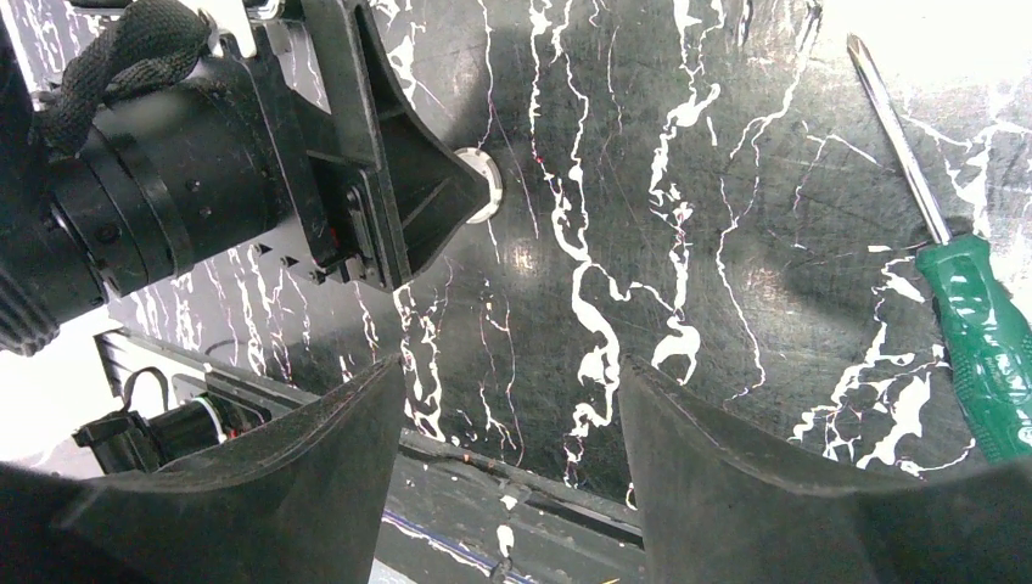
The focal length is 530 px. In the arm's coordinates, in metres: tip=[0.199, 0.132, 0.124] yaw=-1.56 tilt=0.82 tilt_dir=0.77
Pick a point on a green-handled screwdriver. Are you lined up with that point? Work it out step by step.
Green-handled screwdriver: pixel (987, 333)
Spot straight below the gripper: (660, 277)
Gap right in the image: about 0.111 m
Gap up in the image: about 0.004 m
Image right, in the arm's axes = (cos(yaw), sin(yaw)) = (cos(-1.56), sin(-1.56)) = (0.011, -1.000)
Image up, in the arm's axes = (-sin(yaw), cos(yaw)) = (1.000, 0.011)
Move = gap right * image right + gap up * image up = 0.111 * (0.011, -1.000) + 0.004 * (1.000, 0.011) = (0.005, -0.111) m
Goal = tip + move = (0.199, 0.132) + (0.005, -0.111) = (0.204, 0.021) m
Length of the move = sqrt(0.005^2 + (-0.111)^2) = 0.111 m
Lined up (within 0.02 m)? 0.111 >= 0.02, so no
